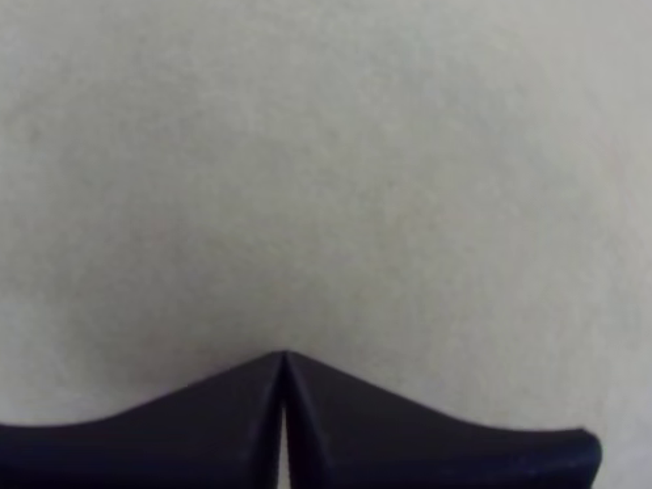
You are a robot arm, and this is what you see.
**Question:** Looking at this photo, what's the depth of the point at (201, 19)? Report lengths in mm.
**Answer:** 116 mm

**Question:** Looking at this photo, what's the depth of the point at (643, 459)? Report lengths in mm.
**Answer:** 188 mm

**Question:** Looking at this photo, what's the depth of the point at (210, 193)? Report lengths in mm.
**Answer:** 114 mm

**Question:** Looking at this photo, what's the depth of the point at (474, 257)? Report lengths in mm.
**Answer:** 144 mm

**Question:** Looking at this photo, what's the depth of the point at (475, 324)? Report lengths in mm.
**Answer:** 143 mm

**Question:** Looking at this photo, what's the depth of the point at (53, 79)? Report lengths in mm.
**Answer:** 100 mm

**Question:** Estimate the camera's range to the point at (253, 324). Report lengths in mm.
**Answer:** 117 mm

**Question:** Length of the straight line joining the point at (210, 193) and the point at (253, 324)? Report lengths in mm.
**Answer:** 36 mm

